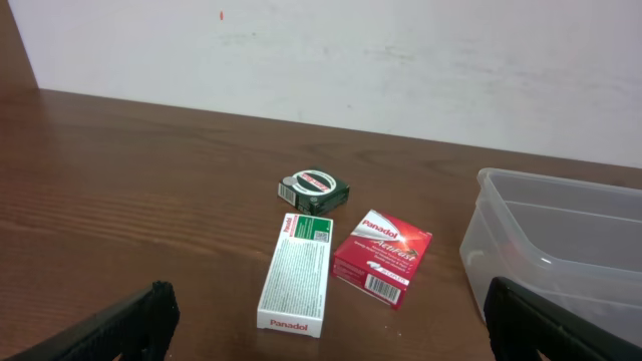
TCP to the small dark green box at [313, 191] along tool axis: 26.8 cm
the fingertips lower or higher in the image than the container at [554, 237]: lower
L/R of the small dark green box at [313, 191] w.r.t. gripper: left
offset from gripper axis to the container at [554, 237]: right: 25.2 cm; down: 13.8 cm
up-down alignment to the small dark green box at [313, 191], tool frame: down: 10.6 cm
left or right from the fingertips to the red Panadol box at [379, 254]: right
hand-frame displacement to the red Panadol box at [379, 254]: right: 5.2 cm; down: 12.1 cm; forward: 17.0 cm
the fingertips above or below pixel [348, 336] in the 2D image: above
